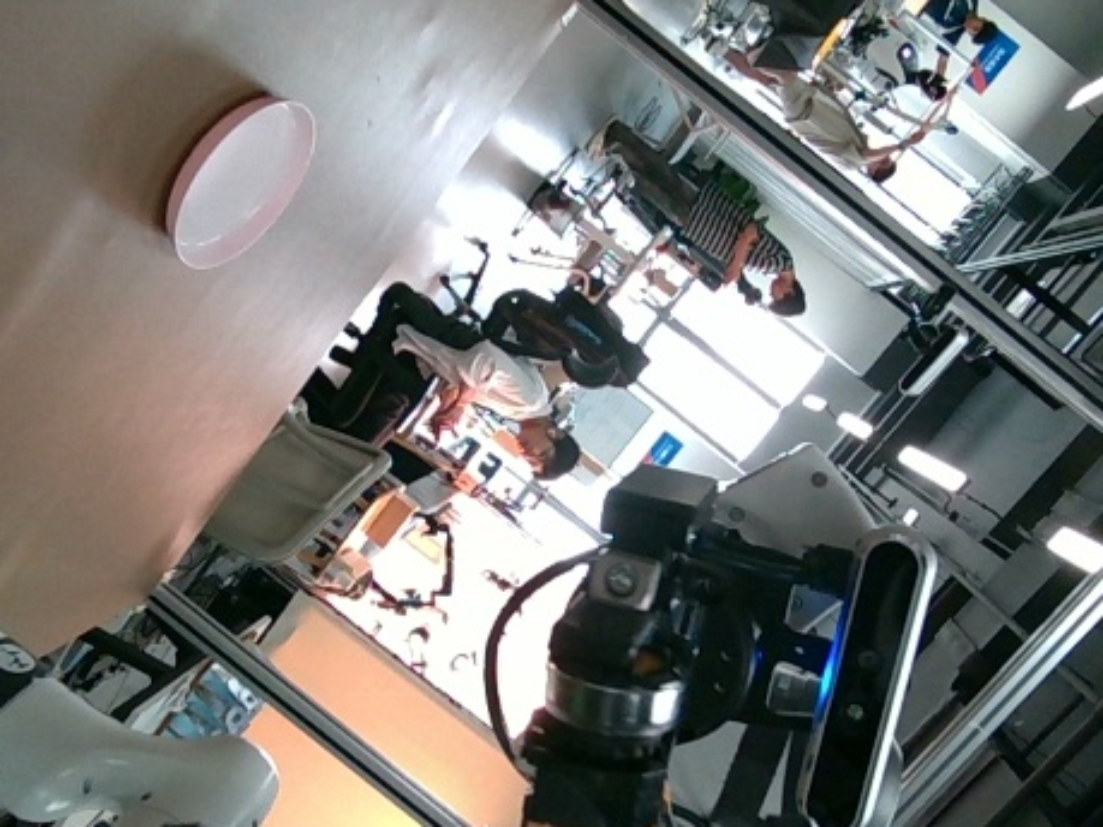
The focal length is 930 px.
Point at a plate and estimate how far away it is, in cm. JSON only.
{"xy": [243, 171], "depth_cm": 86.8}
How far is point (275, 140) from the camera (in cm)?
87.5
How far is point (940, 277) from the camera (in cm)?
127.6
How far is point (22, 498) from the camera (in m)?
0.958
